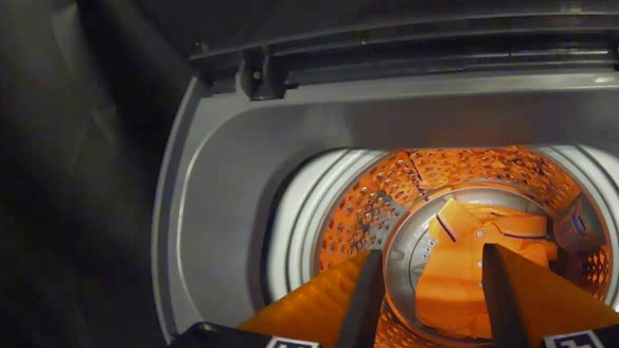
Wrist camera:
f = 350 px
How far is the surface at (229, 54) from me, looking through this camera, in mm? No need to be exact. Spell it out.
two hundred seventeen millimetres
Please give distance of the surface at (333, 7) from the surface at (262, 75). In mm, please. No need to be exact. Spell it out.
seventy-three millimetres
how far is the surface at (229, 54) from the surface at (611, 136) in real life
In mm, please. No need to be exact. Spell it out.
two hundred forty-three millimetres
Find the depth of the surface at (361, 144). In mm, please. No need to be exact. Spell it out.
two hundred twenty-nine millimetres
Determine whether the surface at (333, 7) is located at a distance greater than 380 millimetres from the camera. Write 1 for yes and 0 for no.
0
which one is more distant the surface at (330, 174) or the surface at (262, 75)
the surface at (330, 174)
